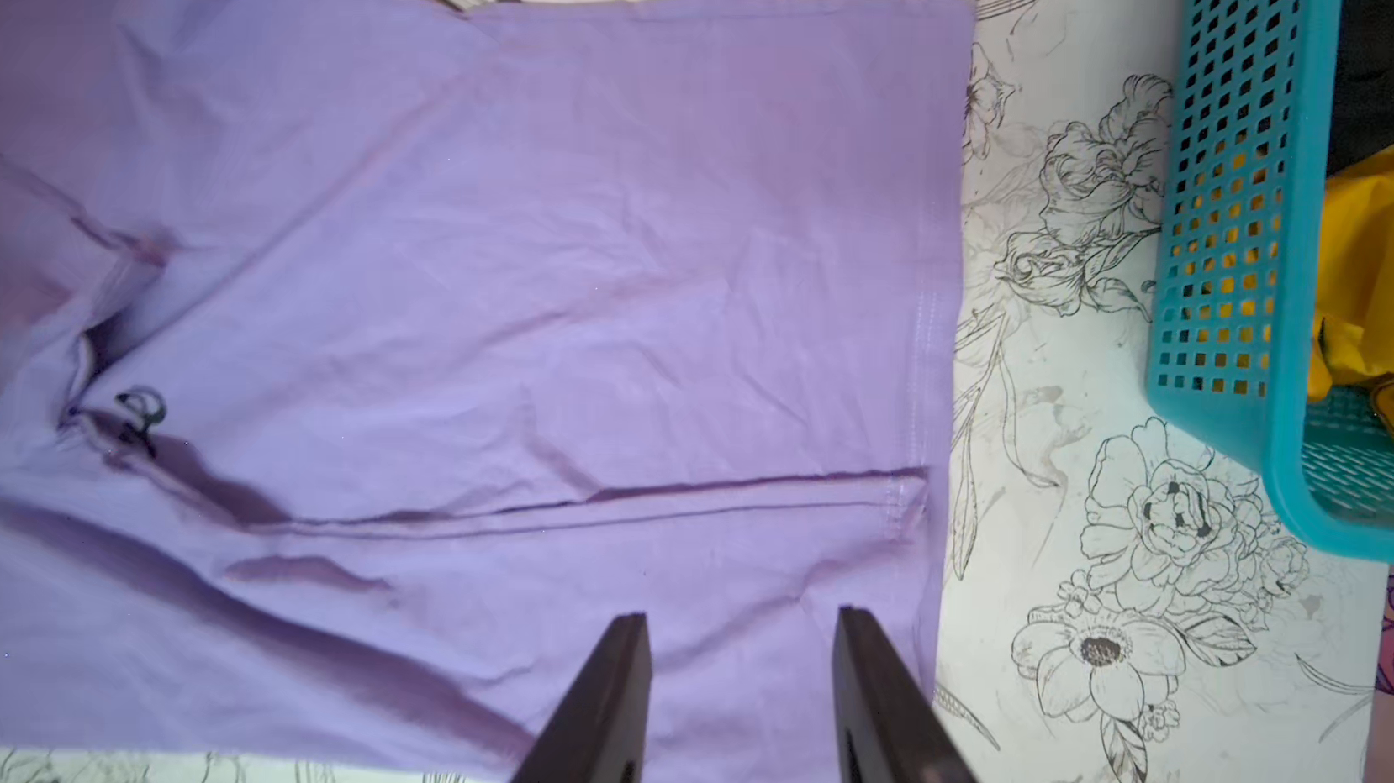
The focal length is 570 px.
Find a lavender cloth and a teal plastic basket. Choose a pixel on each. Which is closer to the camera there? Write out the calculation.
Lavender cloth: pixel (535, 335), depth ≈ 28.2 cm
Teal plastic basket: pixel (1241, 370), depth ≈ 24.0 cm
Compare the depths: 24.0 < 28.2
Closer to the camera: teal plastic basket
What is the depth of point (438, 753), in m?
0.275
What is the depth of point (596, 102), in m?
0.287
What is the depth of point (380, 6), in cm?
27.8
